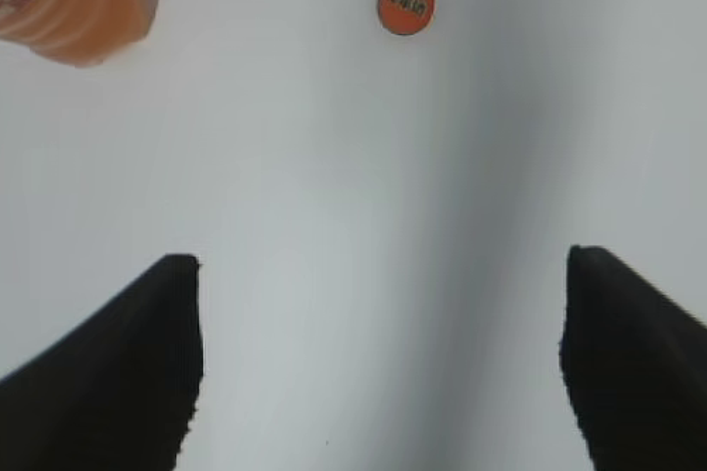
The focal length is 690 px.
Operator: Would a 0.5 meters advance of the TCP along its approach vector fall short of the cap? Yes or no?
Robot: No.
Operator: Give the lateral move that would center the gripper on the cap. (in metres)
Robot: It's 0.014 meters to the right.
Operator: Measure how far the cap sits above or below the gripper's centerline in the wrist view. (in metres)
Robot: Jog 0.001 meters up.
